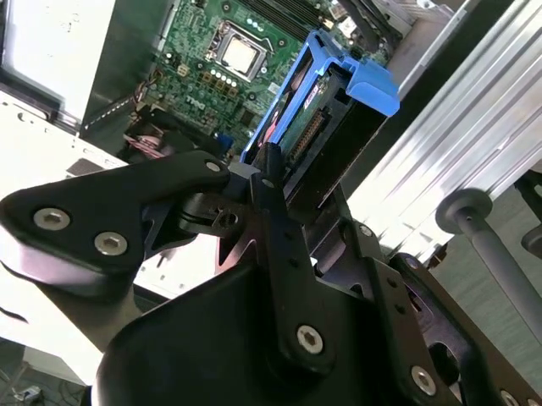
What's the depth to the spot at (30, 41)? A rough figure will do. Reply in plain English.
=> Relative to the camera, the spot at (30, 41) sits at a depth of 28 centimeters.
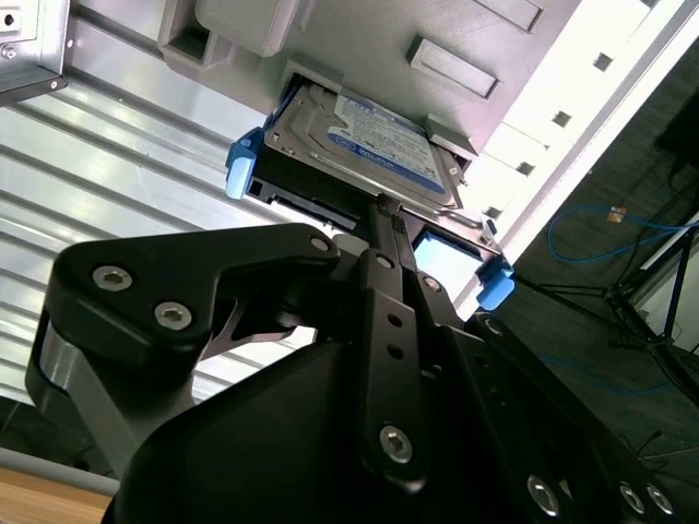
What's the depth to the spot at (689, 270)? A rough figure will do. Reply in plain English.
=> Relative to the camera, the spot at (689, 270) sits at a depth of 114 centimeters.
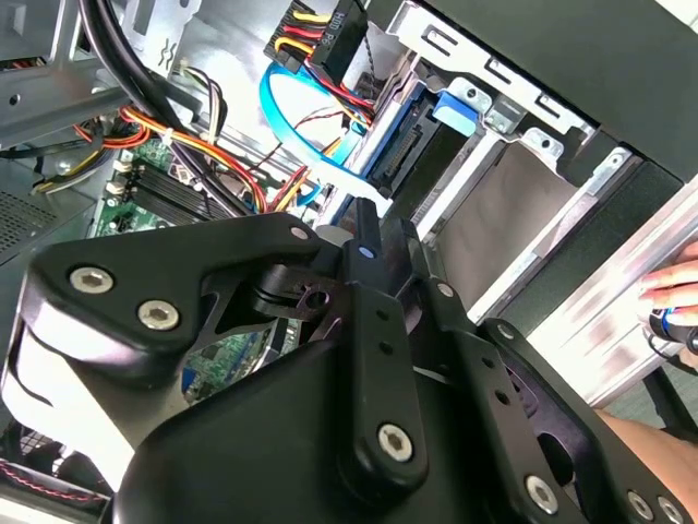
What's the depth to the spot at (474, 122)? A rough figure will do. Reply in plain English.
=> Relative to the camera, the spot at (474, 122) sits at a depth of 16 centimeters.
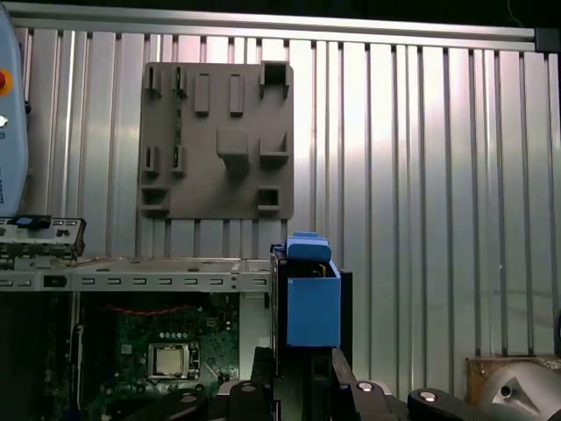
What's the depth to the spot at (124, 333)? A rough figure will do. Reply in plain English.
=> Relative to the camera, the spot at (124, 333) sits at a depth of 44 centimeters.
